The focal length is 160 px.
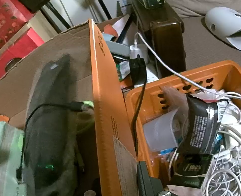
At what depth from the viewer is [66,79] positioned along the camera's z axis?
17.1cm

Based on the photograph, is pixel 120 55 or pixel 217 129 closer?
pixel 217 129

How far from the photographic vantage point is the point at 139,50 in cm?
44.6

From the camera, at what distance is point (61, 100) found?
6.23 inches

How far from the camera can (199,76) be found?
27.1cm

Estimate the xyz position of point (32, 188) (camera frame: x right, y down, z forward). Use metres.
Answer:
(-0.093, 0.089, 0.122)

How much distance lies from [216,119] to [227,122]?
76 mm

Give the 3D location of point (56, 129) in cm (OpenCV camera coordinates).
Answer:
(-6.5, 2.9, 14.4)

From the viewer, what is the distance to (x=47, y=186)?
4.71 inches

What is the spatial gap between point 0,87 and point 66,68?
182 millimetres

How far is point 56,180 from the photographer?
0.122m

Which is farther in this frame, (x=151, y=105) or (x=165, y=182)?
(x=151, y=105)

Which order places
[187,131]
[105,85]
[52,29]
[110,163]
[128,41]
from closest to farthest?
[110,163] < [105,85] < [187,131] < [128,41] < [52,29]

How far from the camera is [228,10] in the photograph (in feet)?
1.331

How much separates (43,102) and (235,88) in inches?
13.30

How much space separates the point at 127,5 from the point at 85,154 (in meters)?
0.770

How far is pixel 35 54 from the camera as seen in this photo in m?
0.215
